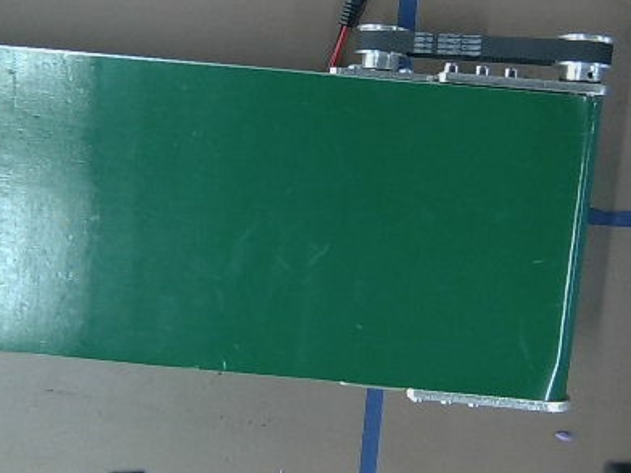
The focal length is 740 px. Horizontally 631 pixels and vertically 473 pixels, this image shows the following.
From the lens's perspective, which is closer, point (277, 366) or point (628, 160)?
point (277, 366)

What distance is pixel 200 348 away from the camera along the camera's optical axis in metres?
0.373

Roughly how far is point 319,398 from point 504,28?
0.239 metres

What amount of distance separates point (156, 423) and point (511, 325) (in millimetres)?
218

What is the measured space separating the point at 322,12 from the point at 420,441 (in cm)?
25.8

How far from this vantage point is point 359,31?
0.373 meters

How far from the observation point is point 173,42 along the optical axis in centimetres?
41.7

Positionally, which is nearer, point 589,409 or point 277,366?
point 277,366

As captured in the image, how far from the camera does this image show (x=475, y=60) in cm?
36.2

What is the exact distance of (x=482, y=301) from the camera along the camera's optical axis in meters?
0.368

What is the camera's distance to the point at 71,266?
37.1 centimetres

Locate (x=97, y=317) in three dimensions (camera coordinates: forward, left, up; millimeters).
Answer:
(373, 109, -40)

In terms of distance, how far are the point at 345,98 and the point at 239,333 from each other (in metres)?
0.127

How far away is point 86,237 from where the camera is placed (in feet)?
1.211

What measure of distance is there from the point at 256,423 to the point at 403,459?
3.54 inches

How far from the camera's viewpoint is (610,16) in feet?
1.349

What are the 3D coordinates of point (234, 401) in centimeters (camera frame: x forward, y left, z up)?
(44.7, 4.8, -9.8)

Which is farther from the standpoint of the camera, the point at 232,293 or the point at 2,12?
the point at 2,12

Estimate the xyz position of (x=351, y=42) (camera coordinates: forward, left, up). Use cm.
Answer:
(41.5, -2.0, 10.9)

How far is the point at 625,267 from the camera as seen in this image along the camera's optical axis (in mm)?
432

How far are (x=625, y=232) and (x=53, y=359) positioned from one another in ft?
1.124
